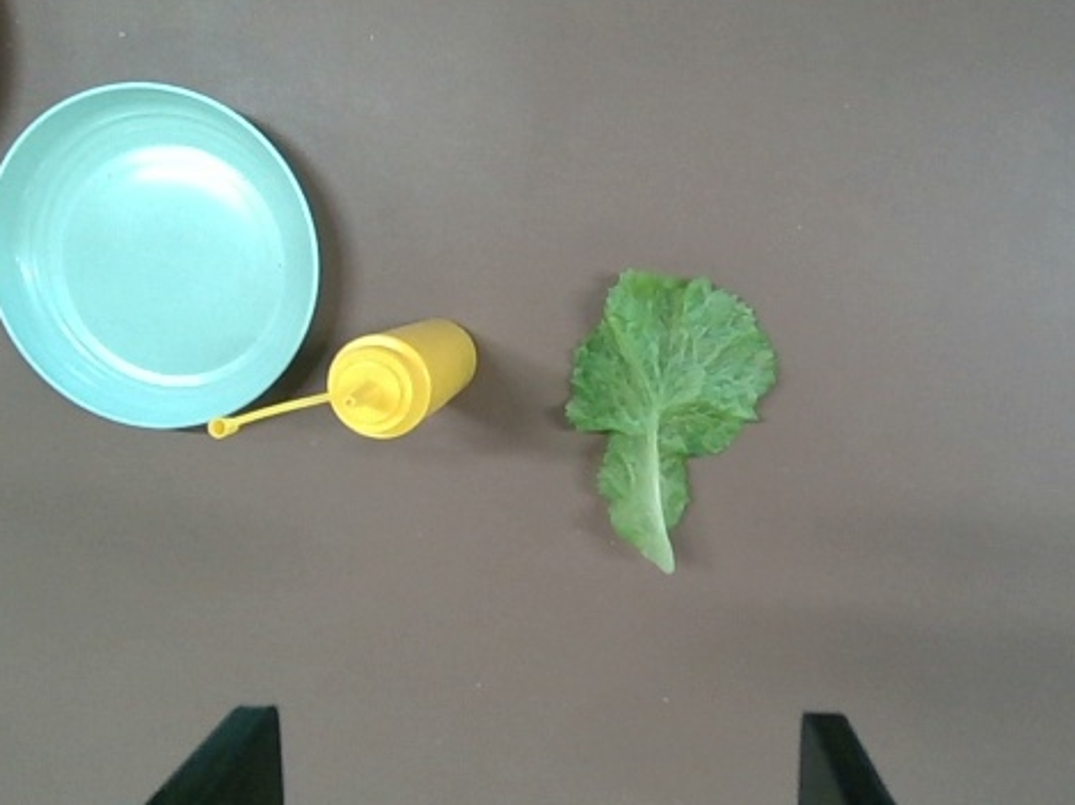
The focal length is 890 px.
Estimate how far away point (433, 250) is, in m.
0.529
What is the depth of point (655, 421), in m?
0.516
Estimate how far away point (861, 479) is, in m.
0.541
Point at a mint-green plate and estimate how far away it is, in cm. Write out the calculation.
Position in the image: (152, 236)
Edges: (150, 83), (150, 426)
Apparent size = 426 - 83 = 343 px
Physical size: about 19.8 cm
Distance from the camera = focal length * physical size / apparent size = 890 * 19.8 / 343 = 51.4 cm
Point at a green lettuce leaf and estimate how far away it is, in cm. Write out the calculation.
Position in the image: (675, 367)
Edges: (604, 495), (719, 289)
Apparent size = sqrt((719 - 604)^2 + (495 - 289)^2) = 236 px
Physical size: about 13.9 cm
Distance from the camera = focal length * physical size / apparent size = 890 * 13.9 / 236 = 52.4 cm
